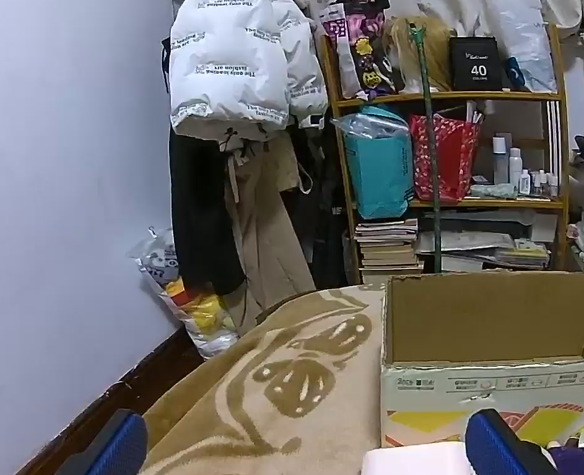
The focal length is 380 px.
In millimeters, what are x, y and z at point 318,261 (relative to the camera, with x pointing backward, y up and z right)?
(-1250, -79, 87)

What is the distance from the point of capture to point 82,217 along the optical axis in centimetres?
99.0

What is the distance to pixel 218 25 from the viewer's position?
79.4 centimetres

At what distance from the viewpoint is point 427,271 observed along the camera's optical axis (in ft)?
3.831

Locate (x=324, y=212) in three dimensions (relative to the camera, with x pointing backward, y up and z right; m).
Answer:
(-1.270, 0.083, 0.106)

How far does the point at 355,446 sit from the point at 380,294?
334 millimetres

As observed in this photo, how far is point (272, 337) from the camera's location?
545 mm

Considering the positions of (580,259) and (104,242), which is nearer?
(580,259)

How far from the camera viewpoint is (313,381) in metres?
0.417

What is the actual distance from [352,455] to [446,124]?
946mm

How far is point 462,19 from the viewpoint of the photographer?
3.192ft

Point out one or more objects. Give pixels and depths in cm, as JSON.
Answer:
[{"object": "open cardboard box", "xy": [517, 388], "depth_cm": 21.7}, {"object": "loaded wooden shelf", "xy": [449, 165], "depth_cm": 102.3}, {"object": "purple doll", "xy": [579, 459], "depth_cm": 17.9}]

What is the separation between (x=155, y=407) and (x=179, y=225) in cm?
65.5

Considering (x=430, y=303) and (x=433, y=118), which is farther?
(x=433, y=118)

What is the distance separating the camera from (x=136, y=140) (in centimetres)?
115.3

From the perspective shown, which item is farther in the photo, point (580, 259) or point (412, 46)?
point (412, 46)

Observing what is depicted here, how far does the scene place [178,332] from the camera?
130.1cm

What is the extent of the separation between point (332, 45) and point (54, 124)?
82.1 cm
